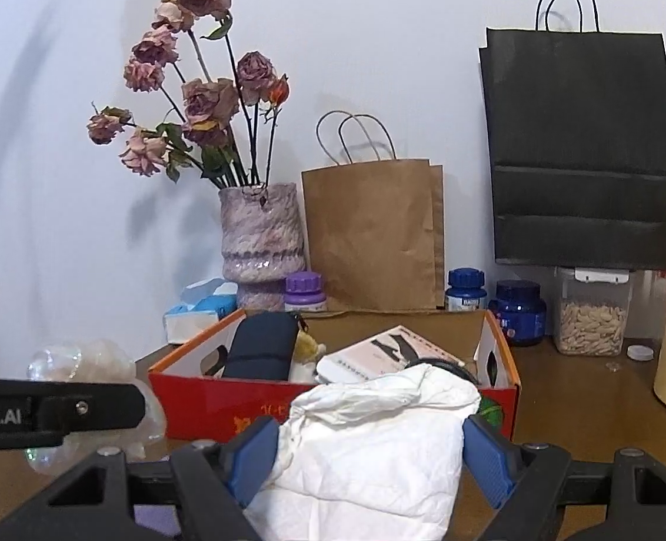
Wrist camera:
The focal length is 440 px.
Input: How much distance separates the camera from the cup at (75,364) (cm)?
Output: 15.2
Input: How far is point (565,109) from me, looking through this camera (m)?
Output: 0.477
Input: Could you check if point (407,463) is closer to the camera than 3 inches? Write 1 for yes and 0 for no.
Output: 0
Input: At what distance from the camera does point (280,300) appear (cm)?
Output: 67.4
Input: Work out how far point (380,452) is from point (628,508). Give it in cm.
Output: 8.3
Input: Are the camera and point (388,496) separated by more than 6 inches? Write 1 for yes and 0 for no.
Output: 0
